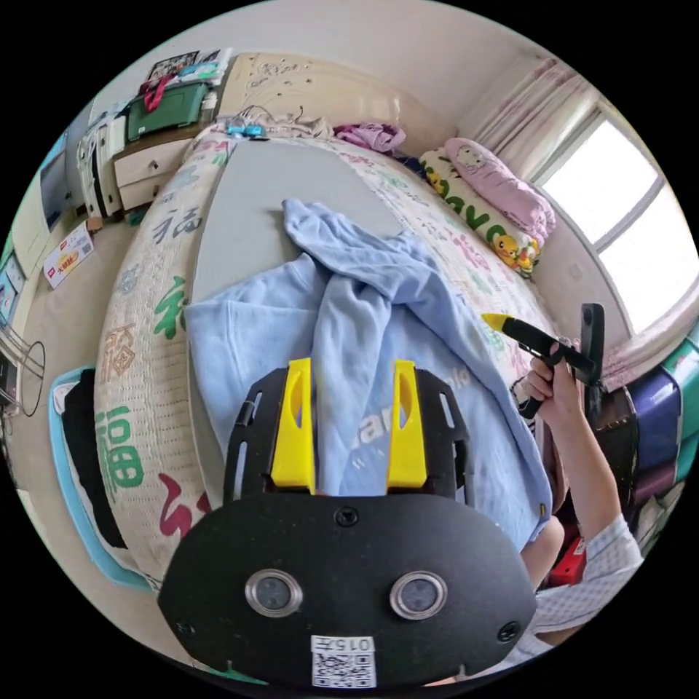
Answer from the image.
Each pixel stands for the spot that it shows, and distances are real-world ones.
pixel (x=377, y=491) to pixel (x=338, y=378) dist:
0.12 m
extra camera distance pixel (x=444, y=335) compared to pixel (x=351, y=493):
0.13 m
estimated 3D distance, pixel (x=444, y=335) to pixel (x=351, y=493):
0.26 m
camera range to pixel (x=344, y=437):
0.18 m
real distance pixel (x=293, y=210) to pixel (x=344, y=437):
0.38 m
estimated depth of pixel (x=377, y=491):
0.18 m
pixel (x=344, y=389) distance from viewpoint:
0.20 m
